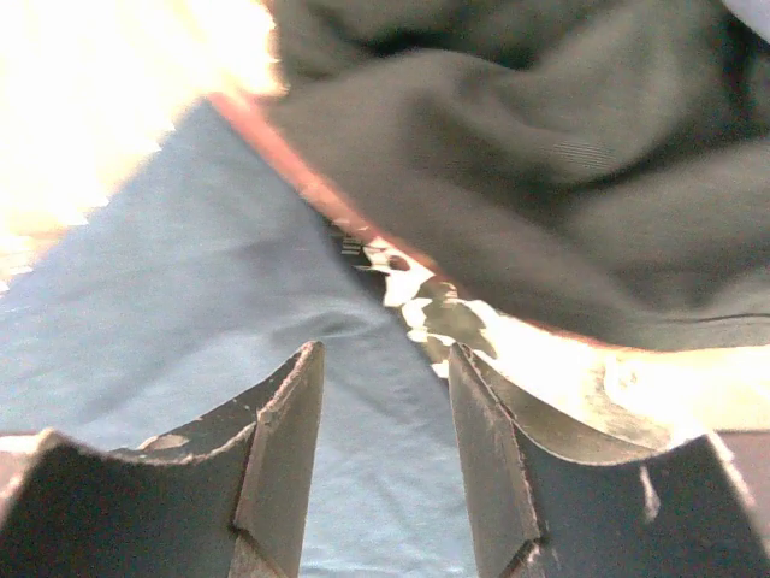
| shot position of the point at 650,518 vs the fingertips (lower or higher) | lower |
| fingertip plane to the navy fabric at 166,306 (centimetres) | 6.6 |
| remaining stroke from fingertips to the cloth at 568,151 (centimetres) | 6.2 |
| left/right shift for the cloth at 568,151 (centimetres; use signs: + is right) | 6.4 |
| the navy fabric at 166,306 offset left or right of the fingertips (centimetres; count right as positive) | -11.0 |
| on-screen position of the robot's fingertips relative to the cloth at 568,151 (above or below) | below |
